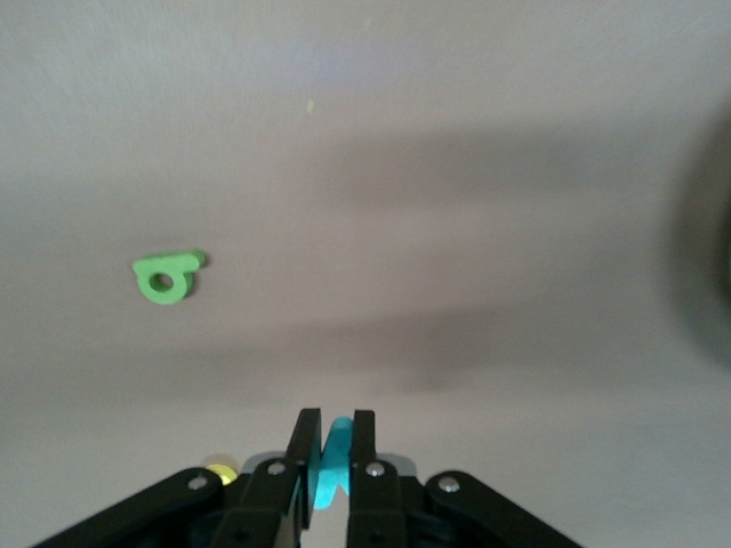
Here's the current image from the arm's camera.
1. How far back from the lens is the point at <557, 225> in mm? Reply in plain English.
The depth at the point at <557, 225> is 214 mm.
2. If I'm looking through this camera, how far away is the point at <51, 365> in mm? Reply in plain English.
The camera's distance to the point at <51, 365> comes out to 239 mm.
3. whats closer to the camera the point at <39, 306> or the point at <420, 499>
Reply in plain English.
Of the point at <39, 306> and the point at <420, 499>, the shallower in depth is the point at <420, 499>.
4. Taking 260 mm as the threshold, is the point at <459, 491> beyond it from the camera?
No
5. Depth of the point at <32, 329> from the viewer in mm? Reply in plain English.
Seen from the camera, the point at <32, 329> lies at a depth of 231 mm.
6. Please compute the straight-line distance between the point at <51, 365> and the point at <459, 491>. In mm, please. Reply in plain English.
The point at <51, 365> and the point at <459, 491> are 236 mm apart.
